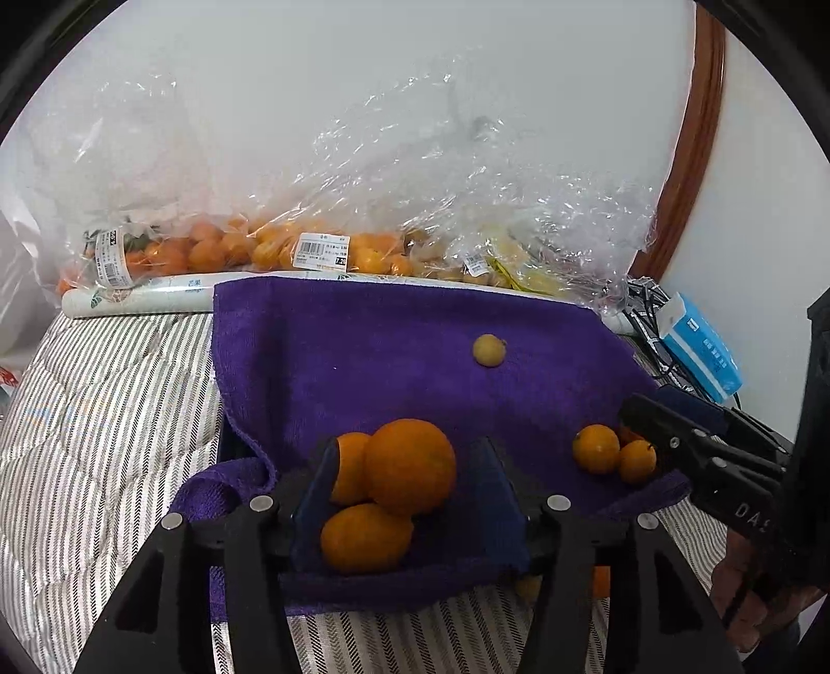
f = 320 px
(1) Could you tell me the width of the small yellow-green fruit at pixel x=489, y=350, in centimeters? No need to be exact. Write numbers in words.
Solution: Three centimetres.
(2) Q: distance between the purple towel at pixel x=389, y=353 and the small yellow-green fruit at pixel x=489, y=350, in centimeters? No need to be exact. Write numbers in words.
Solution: Eight centimetres.
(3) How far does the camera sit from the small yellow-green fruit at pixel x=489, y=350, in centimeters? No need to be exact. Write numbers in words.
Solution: Twenty-five centimetres.
